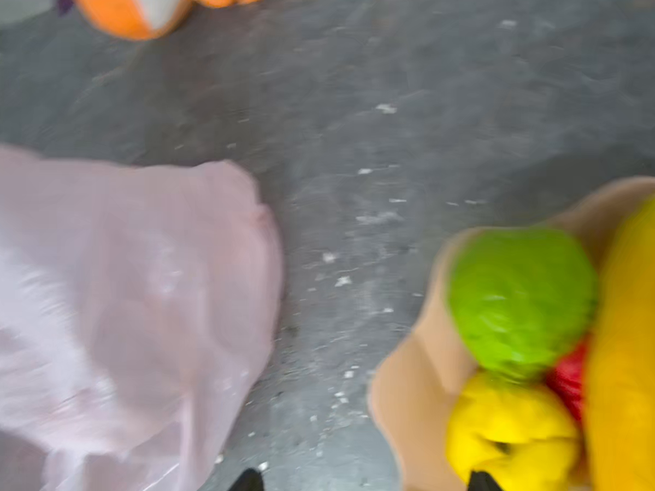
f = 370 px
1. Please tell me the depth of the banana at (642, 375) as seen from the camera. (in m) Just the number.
0.13
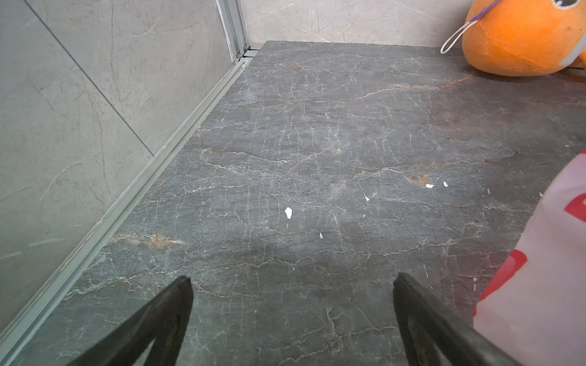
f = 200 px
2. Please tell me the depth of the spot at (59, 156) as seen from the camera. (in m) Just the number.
0.21
